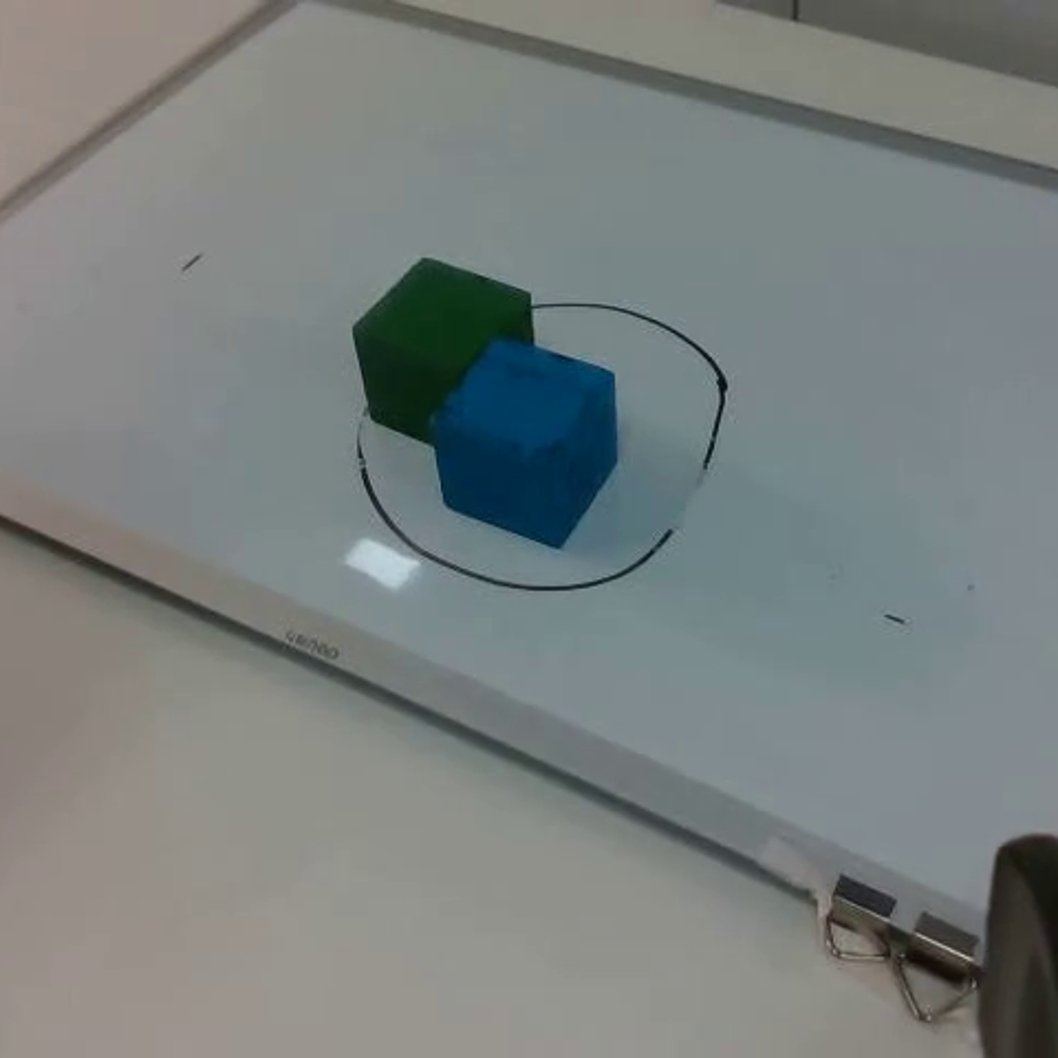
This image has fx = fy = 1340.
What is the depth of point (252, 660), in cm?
47.4
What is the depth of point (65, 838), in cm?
43.2
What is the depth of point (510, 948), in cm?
40.1
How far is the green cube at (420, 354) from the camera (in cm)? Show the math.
Actual span ≈ 7.0 cm
Edge pixels: (368, 406), (494, 282)
Span in the image = sqrt((494 - 368)^2 + (406 - 282)^2) = 177 px
Distance = focal length * actual span / span in the image = 1340 * 7.0 / 177 = 53.0 cm
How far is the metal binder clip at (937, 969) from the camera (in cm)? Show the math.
Actual span ≈ 2.8 cm
Edge pixels: (911, 1013), (961, 930)
Span in the image = sqrt((961 - 911)^2 + (1013 - 930)^2) = 97 px
Distance = focal length * actual span / span in the image = 1340 * 2.8 / 97 = 38.7 cm
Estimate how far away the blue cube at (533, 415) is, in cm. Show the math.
Actual span ≈ 6.7 cm
Edge pixels: (494, 523), (556, 353)
Span in the image = sqrt((556 - 494)^2 + (523 - 353)^2) = 181 px
Distance = focal length * actual span / span in the image = 1340 * 6.7 / 181 = 49.6 cm
